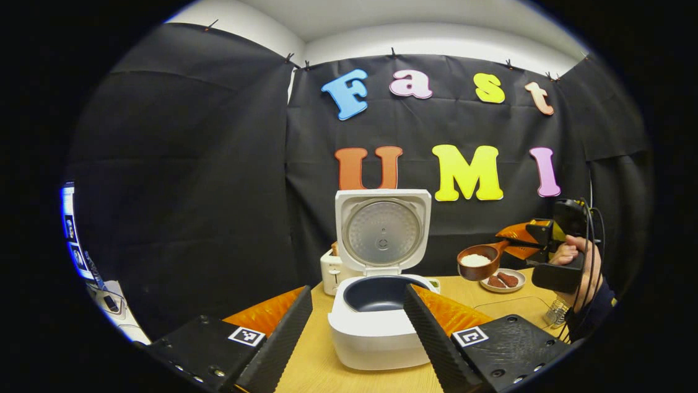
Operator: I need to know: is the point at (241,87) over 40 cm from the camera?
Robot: Yep.
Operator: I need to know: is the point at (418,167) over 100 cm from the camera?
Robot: Nope.
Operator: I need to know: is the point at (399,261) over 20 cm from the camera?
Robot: Yep.
